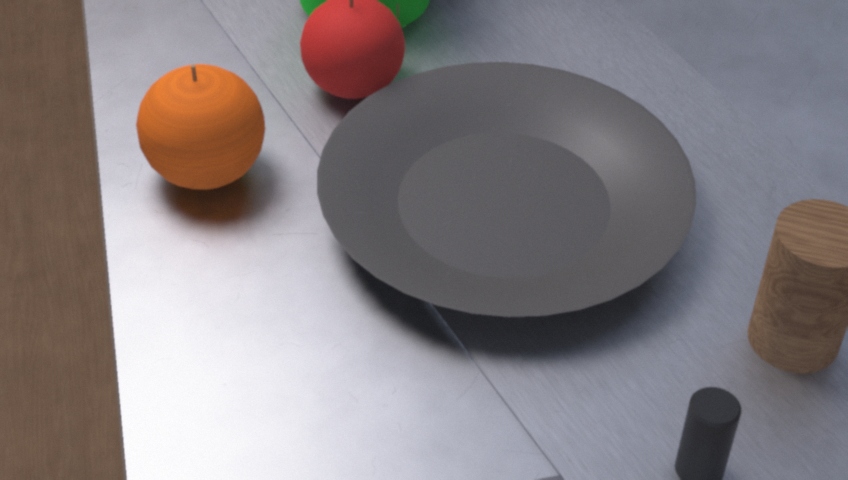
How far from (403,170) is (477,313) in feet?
0.453

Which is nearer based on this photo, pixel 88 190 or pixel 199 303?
pixel 199 303

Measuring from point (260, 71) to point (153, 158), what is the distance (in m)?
0.136

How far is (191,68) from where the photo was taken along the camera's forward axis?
2.490ft

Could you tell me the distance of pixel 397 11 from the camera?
896 millimetres

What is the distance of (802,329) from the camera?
2.234ft

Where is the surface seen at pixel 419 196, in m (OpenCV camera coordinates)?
(-0.003, -0.025, 0.791)

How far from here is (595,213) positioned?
78.2cm

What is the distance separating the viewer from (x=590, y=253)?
0.758 meters

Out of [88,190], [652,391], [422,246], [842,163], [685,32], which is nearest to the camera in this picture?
[652,391]

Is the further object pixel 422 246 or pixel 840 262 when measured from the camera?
pixel 422 246

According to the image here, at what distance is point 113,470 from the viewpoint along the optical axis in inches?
66.46

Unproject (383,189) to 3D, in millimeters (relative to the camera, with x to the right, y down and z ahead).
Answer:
(-24, -29, 790)

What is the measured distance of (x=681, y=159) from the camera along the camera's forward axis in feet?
2.586

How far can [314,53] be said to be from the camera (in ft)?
2.712

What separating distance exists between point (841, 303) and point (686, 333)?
0.285 feet

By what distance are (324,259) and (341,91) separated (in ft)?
0.416
